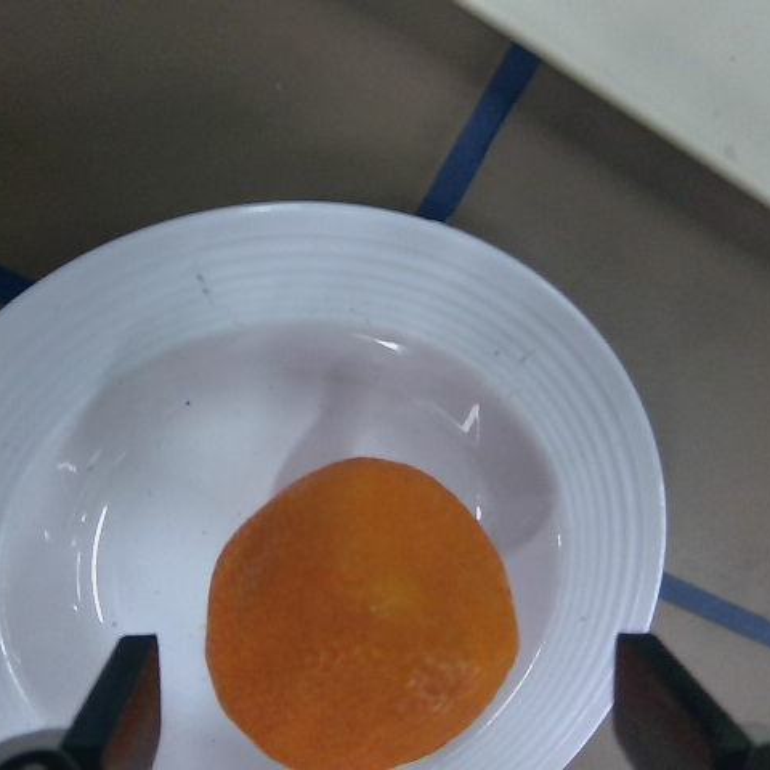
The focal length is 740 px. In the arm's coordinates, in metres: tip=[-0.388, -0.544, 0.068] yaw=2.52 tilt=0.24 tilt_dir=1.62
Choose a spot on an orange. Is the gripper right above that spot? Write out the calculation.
Orange: at (361, 624)
Where the gripper would land: (375, 643)
Gap right in the picture ≈ -0.002 m
Gap up in the picture ≈ 0.003 m
Picture right, in the arm's axes = (cos(yaw), sin(yaw)) = (cos(2.52), sin(2.52)) = (-0.813, 0.582)
Picture up, in the arm's axes = (-sin(yaw), cos(yaw)) = (-0.582, -0.813)
Move = gap right · picture right + gap up · picture up = -0.002 · (-0.813, 0.582) + 0.003 · (-0.582, -0.813) = (0.000, -0.004) m
New position = tip + move = (-0.388, -0.544) + (0.000, -0.004) = (-0.388, -0.548) m
Length of the move = √(0.000² + (-0.004)²) = 0.004 m
Lined up (within 0.02 m)? 0.004 < 0.02, so yes
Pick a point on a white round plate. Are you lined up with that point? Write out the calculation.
White round plate: at (226, 352)
Where the gripper would land: (375, 643)
Gap right in the picture ≈ -0.027 m
Gap up in the picture ≈ 0.055 m
Picture right, in the arm's axes = (cos(yaw), sin(yaw)) = (cos(2.52), sin(2.52)) = (-0.813, 0.582)
Picture up, in the arm's axes = (-sin(yaw), cos(yaw)) = (-0.582, -0.813)
Move = gap right · picture right + gap up · picture up = -0.027 · (-0.813, 0.582) + 0.055 · (-0.582, -0.813) = (-0.010, -0.060) m
New position = tip + move = (-0.388, -0.544) + (-0.010, -0.060) = (-0.398, -0.604) m
Length of the move = √((-0.010)² + (-0.060)²) = 0.061 m
Lined up (within 0.02 m)? 0.061 ≥ 0.02, so no
